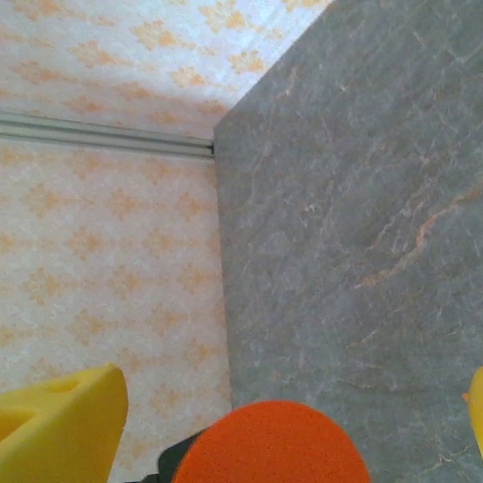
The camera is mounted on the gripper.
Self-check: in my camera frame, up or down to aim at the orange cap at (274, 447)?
Down
